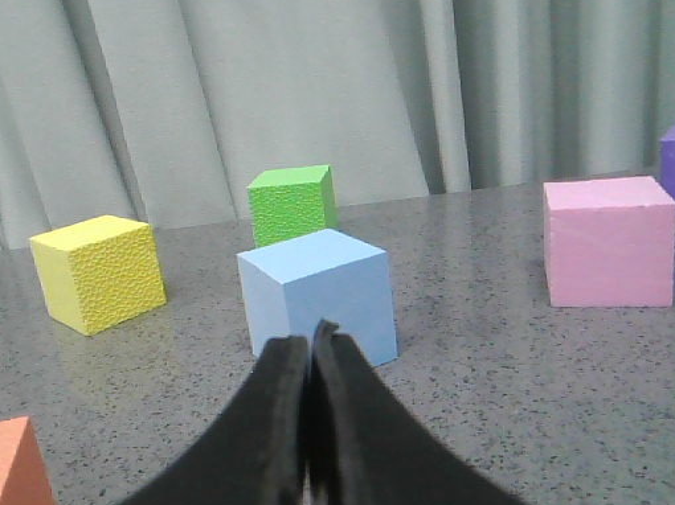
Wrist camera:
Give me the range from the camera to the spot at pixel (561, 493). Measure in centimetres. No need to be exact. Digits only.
24
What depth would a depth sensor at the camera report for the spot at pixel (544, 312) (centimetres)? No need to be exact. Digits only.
38
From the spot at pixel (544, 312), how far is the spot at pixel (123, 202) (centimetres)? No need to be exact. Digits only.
44
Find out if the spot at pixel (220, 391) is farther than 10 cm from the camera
Yes.
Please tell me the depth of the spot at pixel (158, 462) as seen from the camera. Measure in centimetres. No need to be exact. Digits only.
29
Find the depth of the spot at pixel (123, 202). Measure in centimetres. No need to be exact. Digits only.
65
